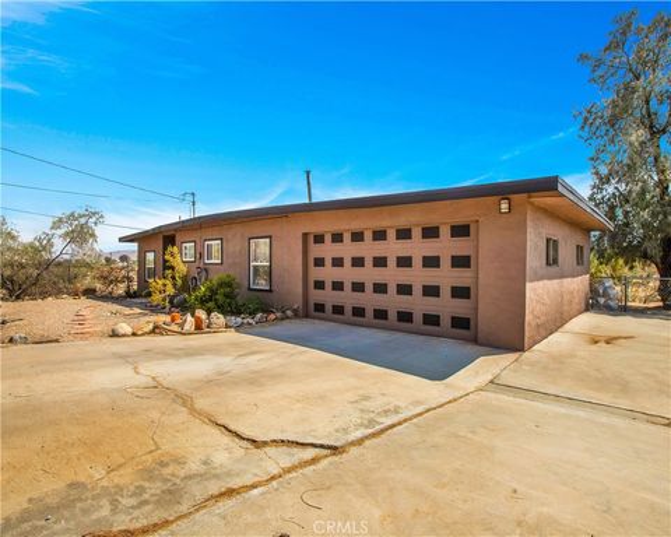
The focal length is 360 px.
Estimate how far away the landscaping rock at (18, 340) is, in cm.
641.6
